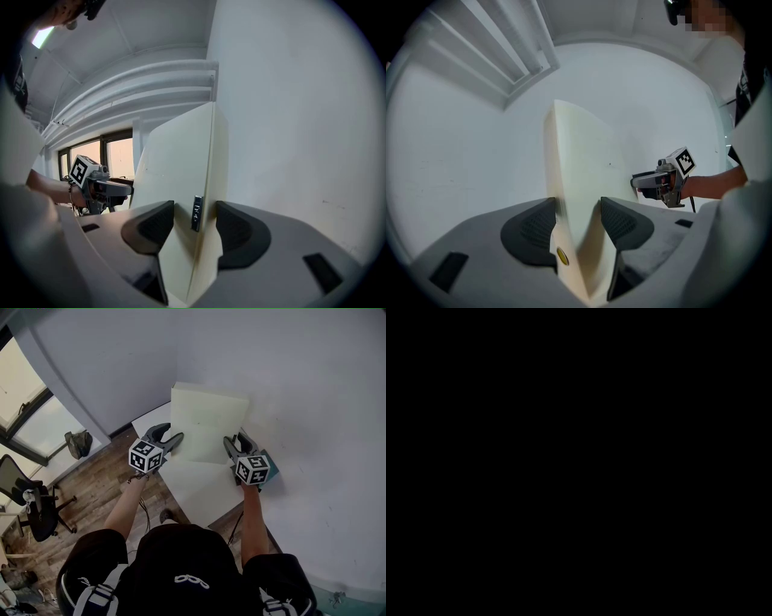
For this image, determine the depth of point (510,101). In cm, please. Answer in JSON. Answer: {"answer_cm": 61.7}
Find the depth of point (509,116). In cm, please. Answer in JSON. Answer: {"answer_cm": 60.6}
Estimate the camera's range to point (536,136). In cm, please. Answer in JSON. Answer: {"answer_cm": 55.8}
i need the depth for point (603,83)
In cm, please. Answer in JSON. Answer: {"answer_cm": 50.1}
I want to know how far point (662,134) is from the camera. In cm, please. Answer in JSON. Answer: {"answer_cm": 43.8}
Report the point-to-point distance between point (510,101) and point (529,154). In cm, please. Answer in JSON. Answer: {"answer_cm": 53.7}
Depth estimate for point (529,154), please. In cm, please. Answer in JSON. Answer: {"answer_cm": 56.2}
